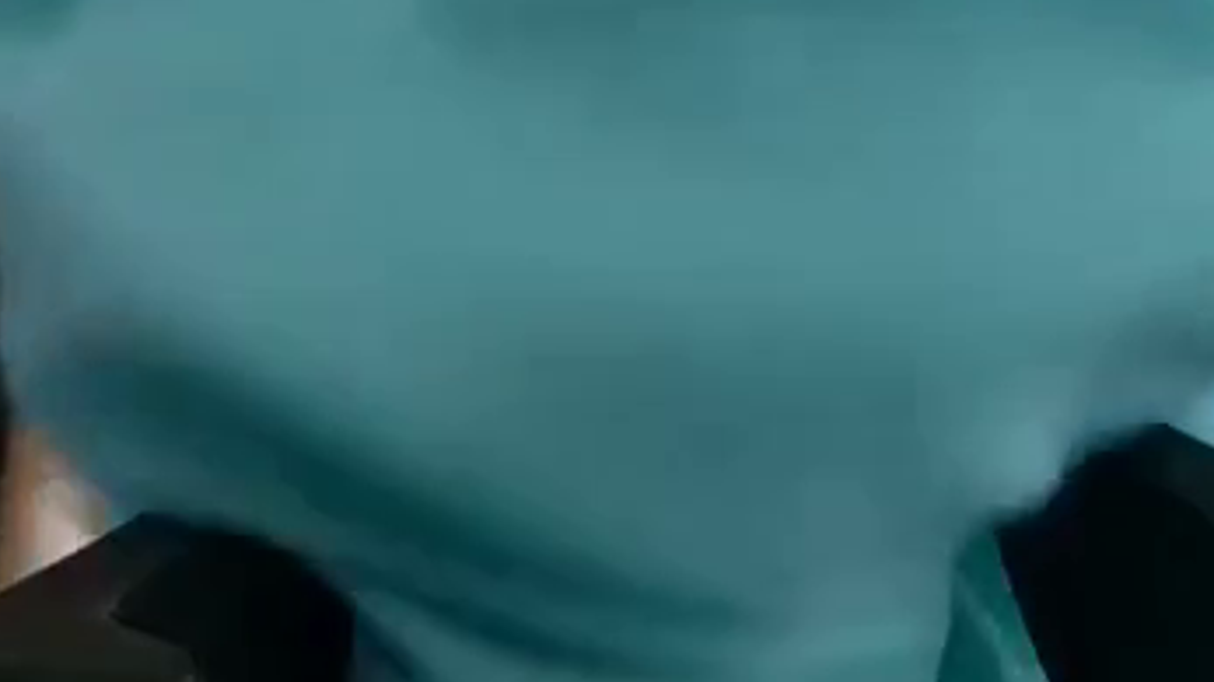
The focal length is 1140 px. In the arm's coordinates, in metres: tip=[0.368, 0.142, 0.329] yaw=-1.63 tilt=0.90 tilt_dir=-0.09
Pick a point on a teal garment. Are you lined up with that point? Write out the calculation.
Teal garment: pixel (652, 599)
Going straight down, the gripper lands at: (698, 412)
Error right in the picture ≈ -0.008 m
Error up in the picture ≈ -0.023 m
Picture right, in the arm's axes = (cos(yaw), sin(yaw)) = (cos(-1.63), sin(-1.63)) = (-0.059, -0.998)
Picture up, in the arm's axes = (-sin(yaw), cos(yaw)) = (0.998, -0.059)
Move = error right × picture right + error up × picture up = -0.008 × (-0.059, -0.998) + (-0.023) × (0.998, -0.059) = (-0.022, 0.009) m
Target = tip + move = (0.368, 0.142) + (-0.022, 0.009) = (0.346, 0.151) m
Distance to move = √((-0.022)² + 0.009²) = 0.024 m
Lined up (within 0.02 m)? 0.024 ≥ 0.02, so no
